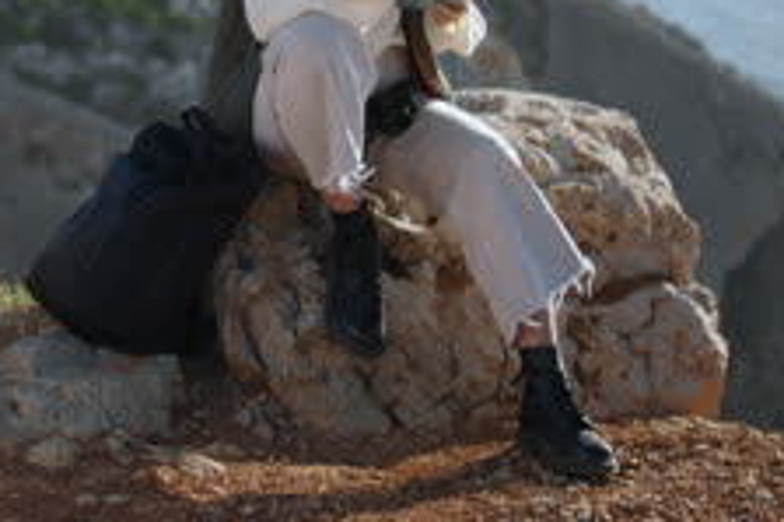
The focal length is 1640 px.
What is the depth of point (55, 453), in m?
5.242
